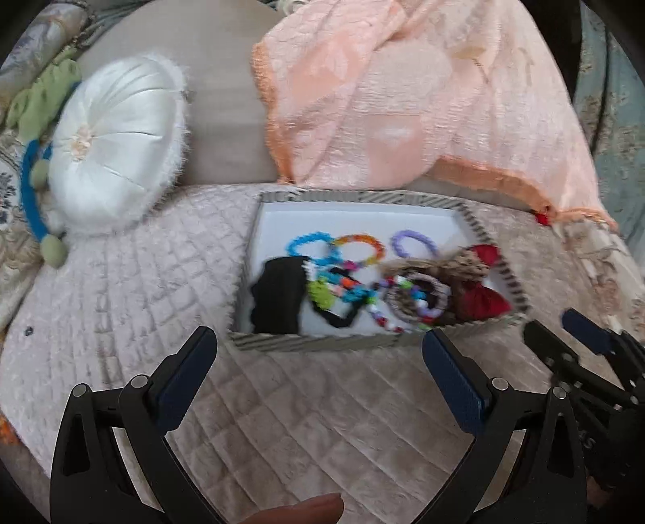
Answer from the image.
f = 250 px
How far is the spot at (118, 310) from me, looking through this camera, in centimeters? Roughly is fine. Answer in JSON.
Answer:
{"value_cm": 24}
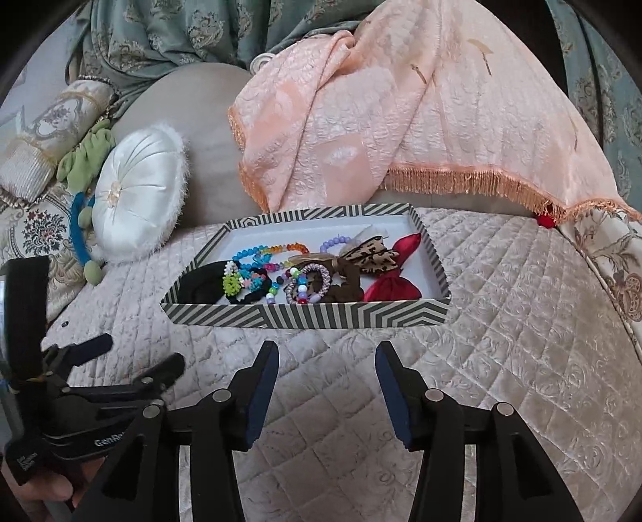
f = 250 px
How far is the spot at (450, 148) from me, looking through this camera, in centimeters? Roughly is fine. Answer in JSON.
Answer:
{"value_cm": 35}
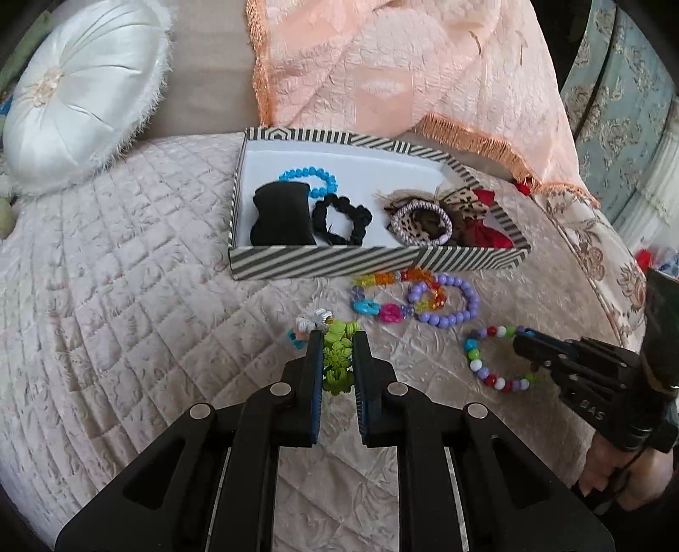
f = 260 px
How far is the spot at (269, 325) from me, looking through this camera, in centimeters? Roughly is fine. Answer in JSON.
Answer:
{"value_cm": 17}
